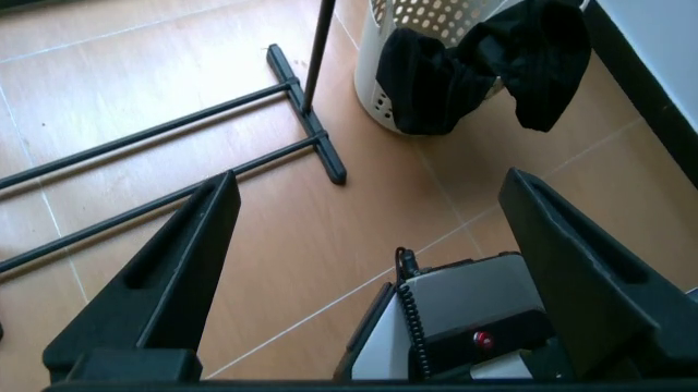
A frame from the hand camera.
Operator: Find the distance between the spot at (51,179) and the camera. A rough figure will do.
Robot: 75 centimeters.
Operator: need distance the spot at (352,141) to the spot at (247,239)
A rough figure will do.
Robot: 36 centimeters.
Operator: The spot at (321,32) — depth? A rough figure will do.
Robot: 62 centimeters.
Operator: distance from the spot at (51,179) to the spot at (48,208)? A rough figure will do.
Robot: 7 centimeters.
